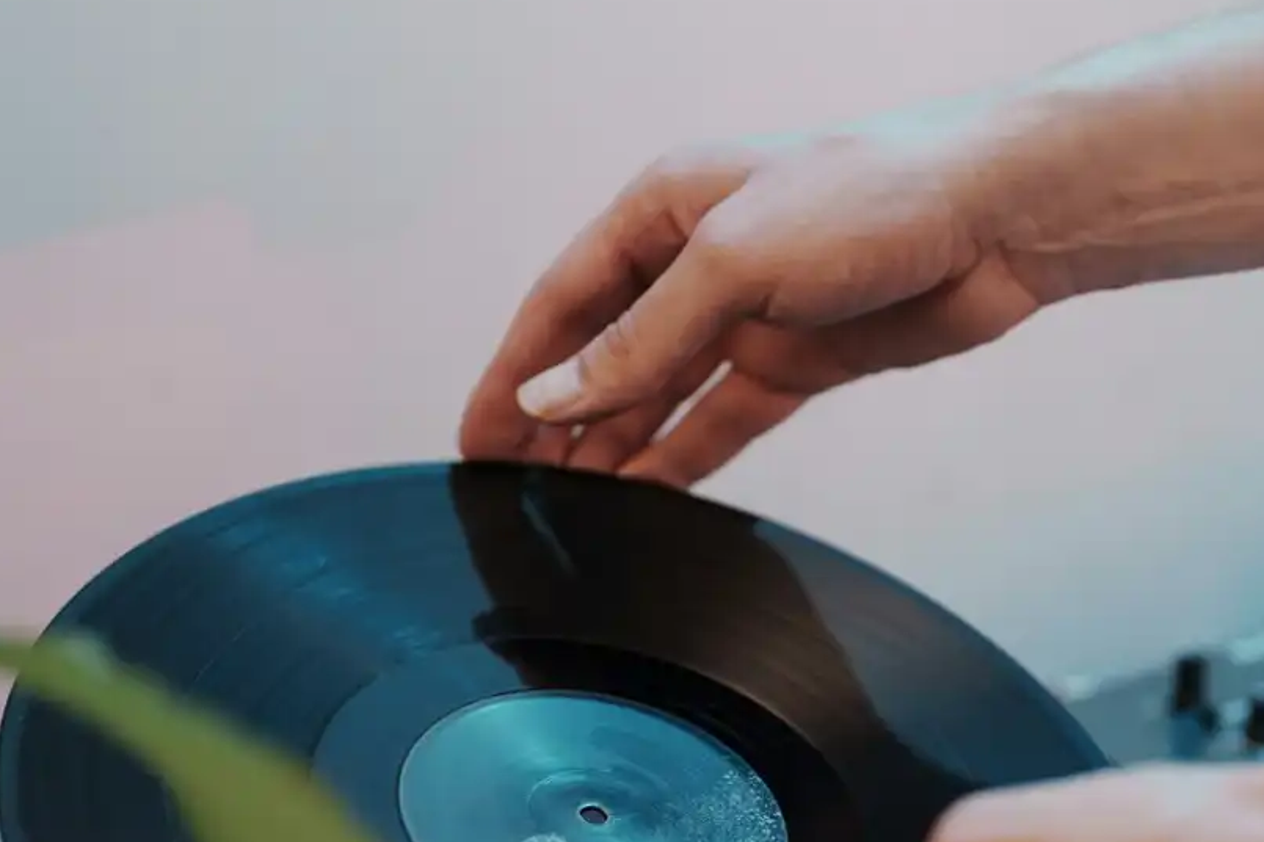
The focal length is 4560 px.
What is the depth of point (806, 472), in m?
1.677
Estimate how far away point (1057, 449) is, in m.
1.756
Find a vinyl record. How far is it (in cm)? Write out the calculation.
Location: (524, 789)
Edge pixels: (10, 834), (1093, 745)
Size in pixels = √((1093 − 10)² + (834 − 745)²) = 1087 px
Actual size ≈ 30.1 cm
Distance from the camera = focal length × actual size / size in pixels = 4560 × 30.1 / 1087 = 126.3 cm
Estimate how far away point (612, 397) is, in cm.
138.6
